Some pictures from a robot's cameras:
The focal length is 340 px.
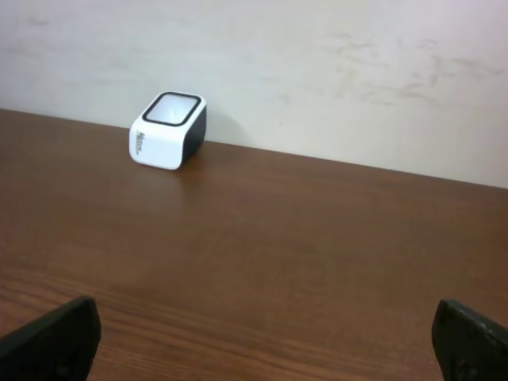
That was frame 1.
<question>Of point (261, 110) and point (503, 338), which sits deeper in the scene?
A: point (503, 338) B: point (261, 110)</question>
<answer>B</answer>
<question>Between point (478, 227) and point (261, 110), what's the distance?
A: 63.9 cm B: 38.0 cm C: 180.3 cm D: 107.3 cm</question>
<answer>B</answer>
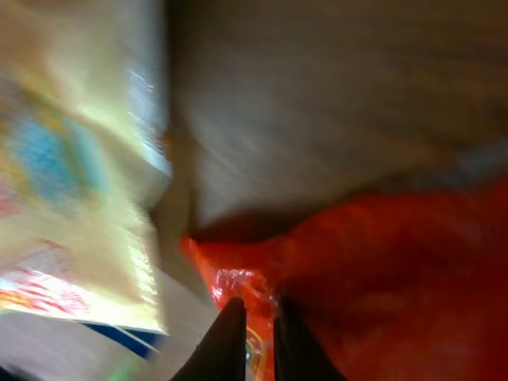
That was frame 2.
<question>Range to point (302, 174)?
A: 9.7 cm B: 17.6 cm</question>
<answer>A</answer>
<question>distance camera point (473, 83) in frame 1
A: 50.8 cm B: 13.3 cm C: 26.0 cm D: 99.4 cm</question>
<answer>A</answer>
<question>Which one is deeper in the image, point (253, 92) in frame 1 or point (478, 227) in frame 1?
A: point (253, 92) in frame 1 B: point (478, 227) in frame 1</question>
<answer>A</answer>
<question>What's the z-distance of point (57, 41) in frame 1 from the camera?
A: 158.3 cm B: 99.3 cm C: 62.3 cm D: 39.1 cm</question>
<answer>C</answer>
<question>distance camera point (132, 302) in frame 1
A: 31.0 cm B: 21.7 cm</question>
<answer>A</answer>
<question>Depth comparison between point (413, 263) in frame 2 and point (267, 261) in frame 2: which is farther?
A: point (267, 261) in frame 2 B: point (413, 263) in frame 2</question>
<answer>A</answer>
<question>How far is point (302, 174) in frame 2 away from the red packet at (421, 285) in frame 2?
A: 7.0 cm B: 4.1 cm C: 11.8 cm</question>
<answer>B</answer>
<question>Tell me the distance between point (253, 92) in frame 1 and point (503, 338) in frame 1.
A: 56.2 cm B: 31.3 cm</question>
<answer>A</answer>
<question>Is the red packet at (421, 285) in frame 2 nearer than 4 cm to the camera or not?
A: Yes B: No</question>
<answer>B</answer>
